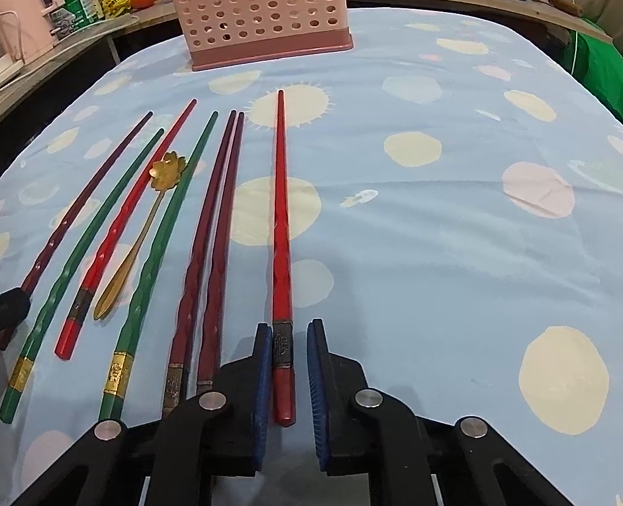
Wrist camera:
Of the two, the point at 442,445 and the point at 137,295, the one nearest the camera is the point at 442,445.
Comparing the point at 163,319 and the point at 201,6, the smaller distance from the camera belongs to the point at 163,319.
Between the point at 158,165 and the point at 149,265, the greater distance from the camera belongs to the point at 158,165.
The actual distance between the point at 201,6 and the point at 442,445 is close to 40 centimeters.
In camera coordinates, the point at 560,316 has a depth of 12 centimeters.
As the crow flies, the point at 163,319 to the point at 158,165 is 11 centimeters.
